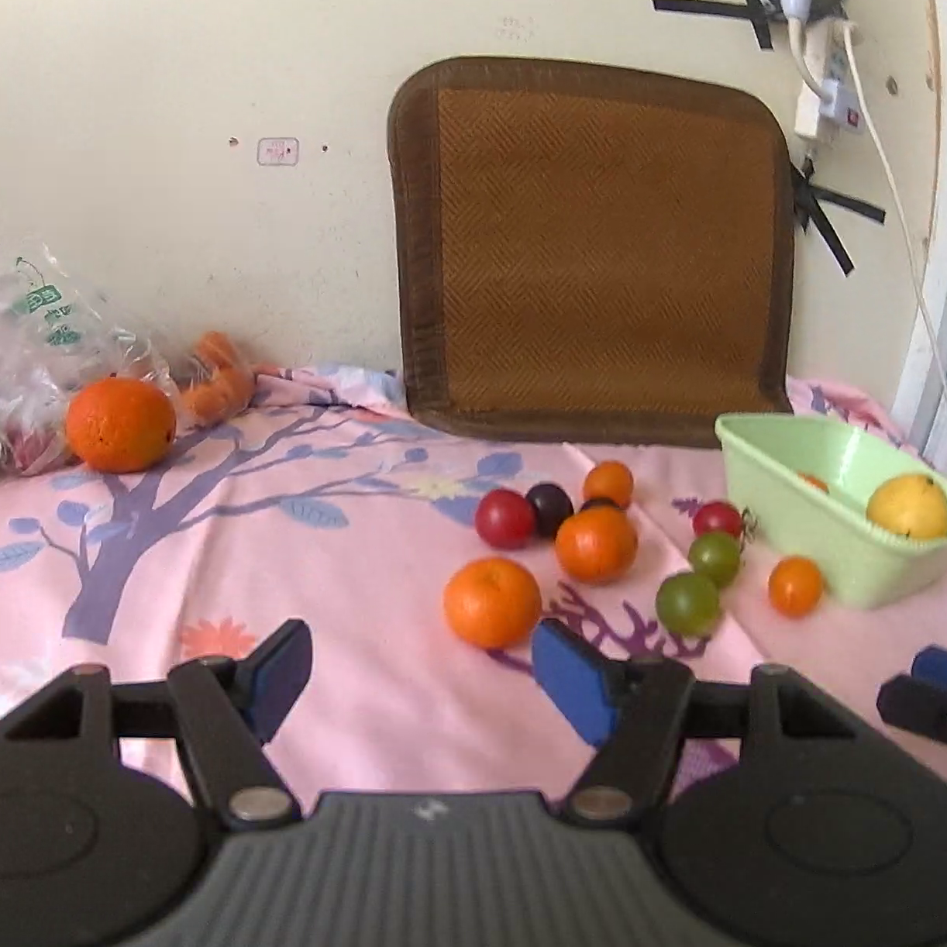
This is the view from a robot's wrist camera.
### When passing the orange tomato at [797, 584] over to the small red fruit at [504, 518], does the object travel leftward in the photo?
yes

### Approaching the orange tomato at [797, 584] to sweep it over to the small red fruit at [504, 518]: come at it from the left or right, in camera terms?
right

